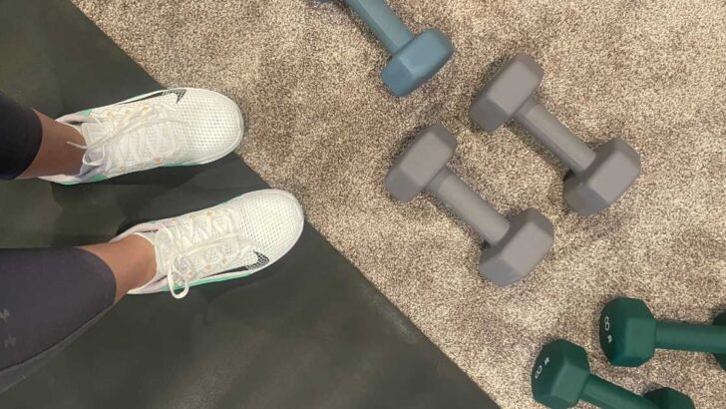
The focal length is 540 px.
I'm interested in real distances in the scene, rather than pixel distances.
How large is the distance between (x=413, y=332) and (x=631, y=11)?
0.71 meters

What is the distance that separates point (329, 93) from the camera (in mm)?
1013

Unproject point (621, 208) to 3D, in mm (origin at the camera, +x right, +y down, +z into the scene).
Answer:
(479, 8, 1001)

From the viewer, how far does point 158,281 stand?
889 mm

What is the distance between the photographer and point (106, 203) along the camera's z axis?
39.8 inches

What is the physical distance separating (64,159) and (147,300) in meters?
0.32

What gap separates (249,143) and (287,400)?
0.49 meters

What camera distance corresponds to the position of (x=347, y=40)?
1007mm

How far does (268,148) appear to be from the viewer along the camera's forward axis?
102cm

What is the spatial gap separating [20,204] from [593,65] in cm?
109

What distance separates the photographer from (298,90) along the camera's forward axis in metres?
1.02

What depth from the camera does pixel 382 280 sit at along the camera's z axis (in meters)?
1.02

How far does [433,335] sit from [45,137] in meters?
0.72

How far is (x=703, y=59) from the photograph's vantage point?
0.98 meters

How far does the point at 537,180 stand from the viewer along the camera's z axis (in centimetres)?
100

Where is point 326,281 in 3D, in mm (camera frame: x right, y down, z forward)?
(-69, 146, 1021)

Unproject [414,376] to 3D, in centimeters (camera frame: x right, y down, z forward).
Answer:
(10, 32, 102)

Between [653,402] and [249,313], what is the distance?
2.48 ft
